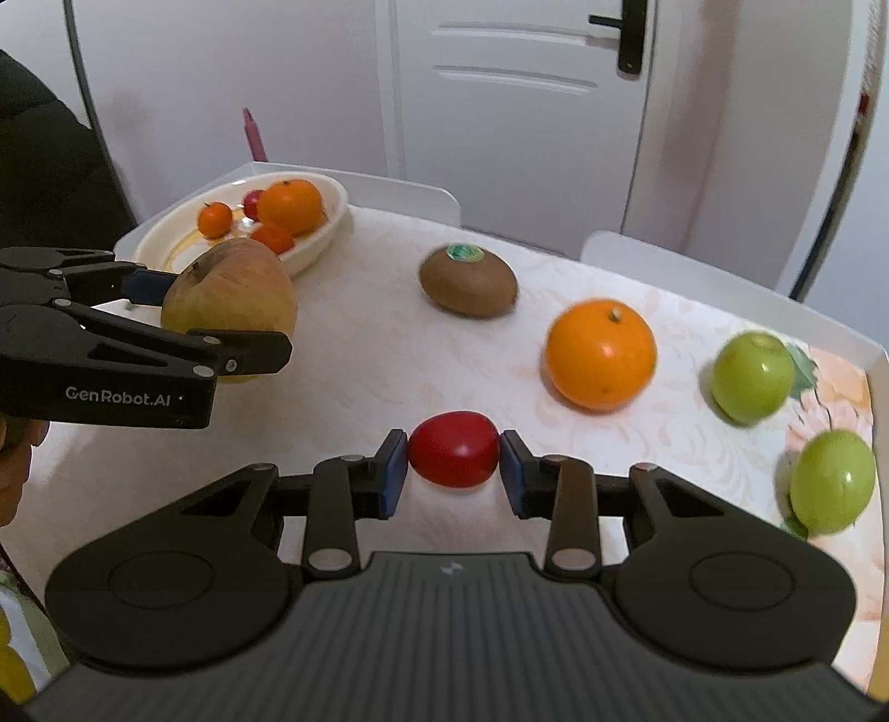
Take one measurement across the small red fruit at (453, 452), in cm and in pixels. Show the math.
True size: about 2.6 cm
Endpoints: (453, 411), (453, 488)
Apparent size = 488 - 411 = 77 px
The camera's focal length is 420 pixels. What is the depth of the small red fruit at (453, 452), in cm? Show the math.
Depth = focal length * true size / apparent size = 420 * 2.6 / 77 = 14.2 cm
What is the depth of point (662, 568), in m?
0.050
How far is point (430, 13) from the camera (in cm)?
94.0
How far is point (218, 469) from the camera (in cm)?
18.4
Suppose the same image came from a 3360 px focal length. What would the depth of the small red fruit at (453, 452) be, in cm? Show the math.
Depth = focal length * true size / apparent size = 3360 * 2.6 / 77 = 113.5 cm
